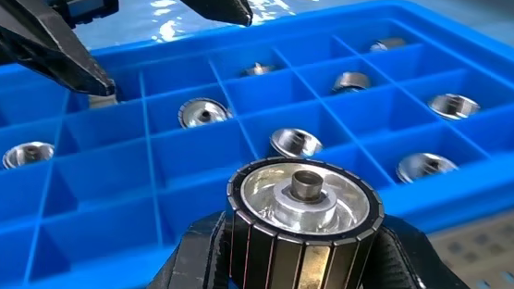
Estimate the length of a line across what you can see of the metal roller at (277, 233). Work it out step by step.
Real span ≈ 3.2 cm
Opposite edges: (226, 226), (369, 246)
Span in pixels = √((369 - 226)² + (246 - 226)²) = 144 px
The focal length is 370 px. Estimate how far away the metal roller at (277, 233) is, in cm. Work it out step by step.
Distance = focal length × real span / span in pixels = 370 × 3.2 / 144 = 8.2 cm
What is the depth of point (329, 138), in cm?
22.1
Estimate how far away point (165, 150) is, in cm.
21.2
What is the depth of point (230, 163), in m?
0.228
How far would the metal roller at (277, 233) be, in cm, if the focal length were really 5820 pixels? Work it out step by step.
Distance = focal length × real span / span in pixels = 5820 × 3.2 / 144 = 129.3 cm
